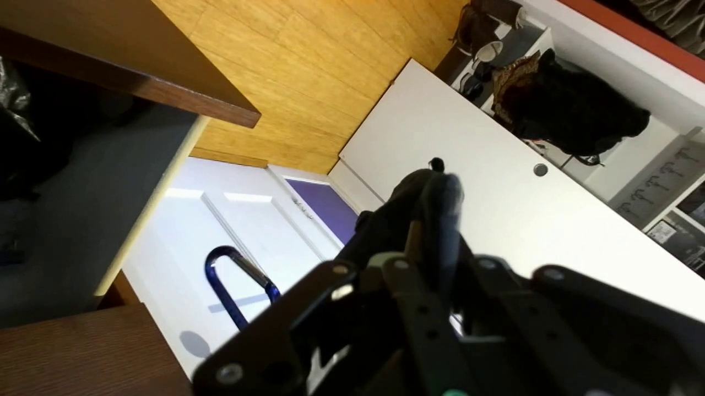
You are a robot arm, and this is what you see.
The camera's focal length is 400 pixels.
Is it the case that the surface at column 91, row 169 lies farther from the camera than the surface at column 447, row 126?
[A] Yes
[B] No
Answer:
[B]
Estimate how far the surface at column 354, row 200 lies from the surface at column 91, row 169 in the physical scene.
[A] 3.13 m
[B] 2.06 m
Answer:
[B]
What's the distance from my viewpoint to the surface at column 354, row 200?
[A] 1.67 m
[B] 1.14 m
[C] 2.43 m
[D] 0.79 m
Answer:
[C]
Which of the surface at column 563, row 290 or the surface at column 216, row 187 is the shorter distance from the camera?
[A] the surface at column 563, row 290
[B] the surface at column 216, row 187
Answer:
[A]
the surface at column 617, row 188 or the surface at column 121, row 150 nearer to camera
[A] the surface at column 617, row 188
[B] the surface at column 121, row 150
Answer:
[B]
